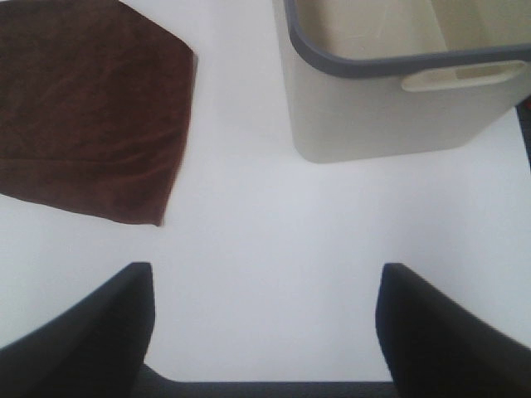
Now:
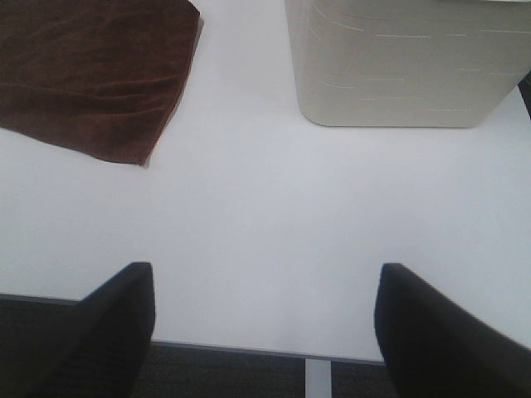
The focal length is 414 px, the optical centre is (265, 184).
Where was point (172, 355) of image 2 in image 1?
out of view
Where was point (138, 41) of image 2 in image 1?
[139, 92]
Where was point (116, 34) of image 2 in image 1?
[117, 87]
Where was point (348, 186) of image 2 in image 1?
[351, 229]
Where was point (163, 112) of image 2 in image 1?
[171, 168]
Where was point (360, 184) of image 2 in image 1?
[362, 227]
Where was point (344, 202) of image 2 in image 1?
[347, 247]
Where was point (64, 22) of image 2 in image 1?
[67, 80]
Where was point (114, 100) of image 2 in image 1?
[126, 161]
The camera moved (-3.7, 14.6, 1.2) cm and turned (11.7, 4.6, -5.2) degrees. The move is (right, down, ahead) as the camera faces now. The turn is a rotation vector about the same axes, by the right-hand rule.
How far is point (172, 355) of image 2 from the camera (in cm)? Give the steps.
In image 1: out of view, so can't triangulate
Estimated depth: about 34.2 cm
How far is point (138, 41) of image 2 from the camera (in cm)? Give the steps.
In image 1: (139, 92)
Lens distortion: small
Without the rotation = (139, 92) rotated by (-11.7, -4.6, 5.2) degrees = (111, 164)
Parallax in y = 164 - 41 = 123 px
Pixels from centre = 164 - 184 = -20 px
Depth = (focal length * move down - pixels from centre * move ahead) / parallax = (414 * 14.6 - (-20) * 1.2) / 123 = (6044.4 - (-24)) / 123 = 6068.4 / 123 = 49.3 cm
